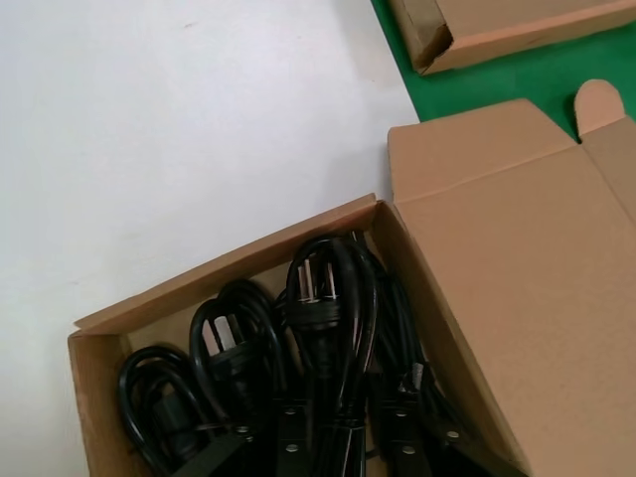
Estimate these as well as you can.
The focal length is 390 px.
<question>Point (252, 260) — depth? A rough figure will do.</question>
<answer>~22 cm</answer>
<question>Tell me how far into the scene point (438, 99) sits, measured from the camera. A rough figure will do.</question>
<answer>~29 cm</answer>
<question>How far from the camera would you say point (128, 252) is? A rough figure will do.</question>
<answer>~26 cm</answer>
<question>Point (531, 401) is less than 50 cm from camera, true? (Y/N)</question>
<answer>Y</answer>
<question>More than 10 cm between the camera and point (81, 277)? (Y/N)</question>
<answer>Y</answer>
